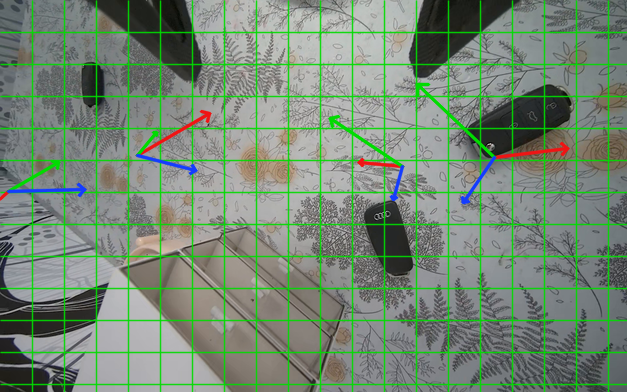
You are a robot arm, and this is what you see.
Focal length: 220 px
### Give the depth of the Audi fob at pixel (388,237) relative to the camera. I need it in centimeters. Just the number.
21

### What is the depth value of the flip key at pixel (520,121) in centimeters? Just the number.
18

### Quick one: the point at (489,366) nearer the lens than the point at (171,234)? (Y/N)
Y

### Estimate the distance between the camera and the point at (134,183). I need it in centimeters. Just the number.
35

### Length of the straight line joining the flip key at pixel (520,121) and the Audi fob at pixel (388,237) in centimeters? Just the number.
14

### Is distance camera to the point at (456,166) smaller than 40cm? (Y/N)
Y

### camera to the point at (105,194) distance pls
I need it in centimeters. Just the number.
38

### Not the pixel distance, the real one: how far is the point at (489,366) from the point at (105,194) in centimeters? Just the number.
56

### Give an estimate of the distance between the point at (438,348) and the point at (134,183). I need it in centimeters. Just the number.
46

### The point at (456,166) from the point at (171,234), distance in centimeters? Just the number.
37

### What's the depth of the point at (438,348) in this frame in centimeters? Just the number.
21

